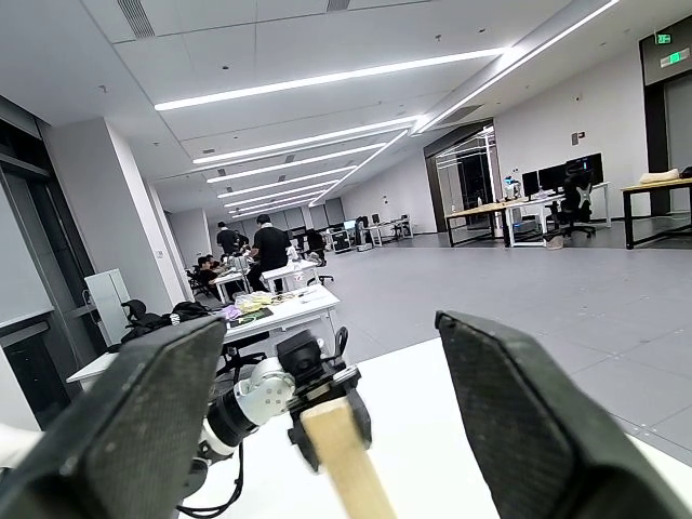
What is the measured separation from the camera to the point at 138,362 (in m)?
0.066

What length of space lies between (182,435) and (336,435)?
0.224 metres

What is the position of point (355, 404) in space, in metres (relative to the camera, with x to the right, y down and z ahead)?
(0.014, 0.102, 0.290)

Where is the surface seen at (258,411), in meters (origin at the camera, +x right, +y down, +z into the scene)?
(-0.090, 0.136, 0.367)

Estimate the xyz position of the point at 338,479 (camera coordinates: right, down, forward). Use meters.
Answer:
(-0.001, 0.170, 0.294)

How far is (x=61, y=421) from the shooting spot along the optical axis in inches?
2.37

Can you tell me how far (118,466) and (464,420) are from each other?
7.6 cm

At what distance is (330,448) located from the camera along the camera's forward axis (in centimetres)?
27.9

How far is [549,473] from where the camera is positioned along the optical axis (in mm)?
54

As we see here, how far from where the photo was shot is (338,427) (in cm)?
27.7

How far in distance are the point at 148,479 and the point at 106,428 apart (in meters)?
0.016

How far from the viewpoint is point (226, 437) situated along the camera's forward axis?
0.373 metres

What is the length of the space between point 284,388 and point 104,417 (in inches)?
12.51

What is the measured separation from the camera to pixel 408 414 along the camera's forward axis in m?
0.618

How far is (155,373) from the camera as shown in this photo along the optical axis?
0.215 feet

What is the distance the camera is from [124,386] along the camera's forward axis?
0.062m
